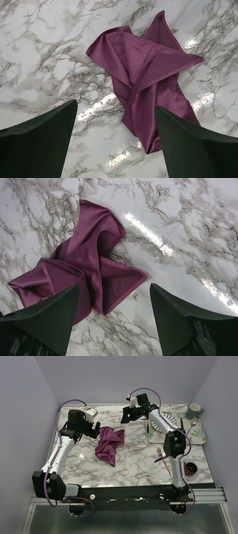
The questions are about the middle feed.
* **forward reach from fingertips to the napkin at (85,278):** 3 inches.
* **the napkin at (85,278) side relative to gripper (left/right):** Left.
